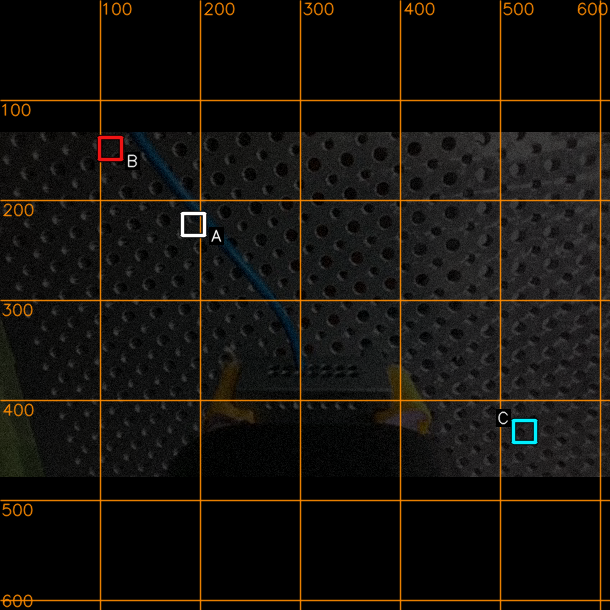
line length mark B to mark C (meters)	0.337
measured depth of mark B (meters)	0.270
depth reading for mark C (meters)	0.312
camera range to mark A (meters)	0.281
